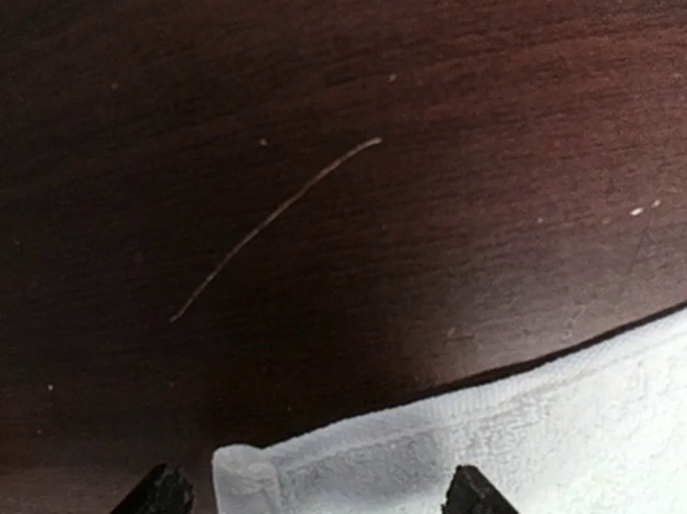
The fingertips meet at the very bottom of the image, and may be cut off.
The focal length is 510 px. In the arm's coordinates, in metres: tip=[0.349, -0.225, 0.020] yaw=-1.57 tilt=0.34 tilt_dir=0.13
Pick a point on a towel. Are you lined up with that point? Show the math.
Towel: pixel (634, 446)
Going straight down, the gripper lands at: (315, 467)
Error right in the image ≈ 0.078 m
Error up in the image ≈ 0.001 m
Image right, in the arm's axes = (cos(yaw), sin(yaw)) = (cos(-1.57), sin(-1.57)) = (0.001, -1.000)
Image up, in the arm's axes = (-sin(yaw), cos(yaw)) = (1.000, 0.001)
Move = error right × image right + error up × image up = 0.078 × (0.001, -1.000) + 0.001 × (1.000, 0.001) = (0.001, -0.078) m
Goal = tip + move = (0.349, -0.225) + (0.001, -0.078) = (0.350, -0.303) m
Length of the move = √(0.001² + (-0.078)²) = 0.078 m
Lined up (within 0.02 m)? 0.078 ≥ 0.02, so no
